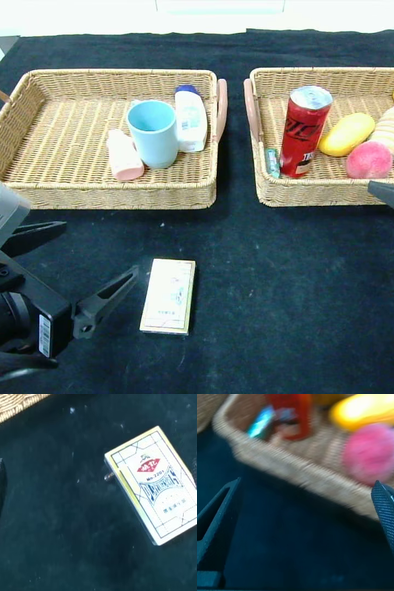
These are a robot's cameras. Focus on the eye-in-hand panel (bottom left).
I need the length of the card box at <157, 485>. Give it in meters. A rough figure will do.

0.10 m

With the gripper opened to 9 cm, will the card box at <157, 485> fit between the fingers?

yep

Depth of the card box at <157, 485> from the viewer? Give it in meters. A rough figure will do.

0.23 m

